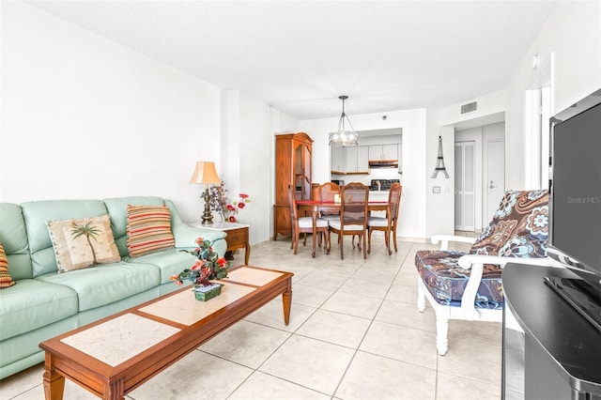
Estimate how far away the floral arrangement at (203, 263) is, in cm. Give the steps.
Edge pixels: (170, 277), (226, 276)
True size ≈ 32.7 cm
Apparent size = √((226 - 170)² + (277 - 276)²) = 56 px
Focal length ≈ 290 px
Distance from the camera = focal length · true size / apparent size = 290 · 32.7 / 56 = 169.3 cm
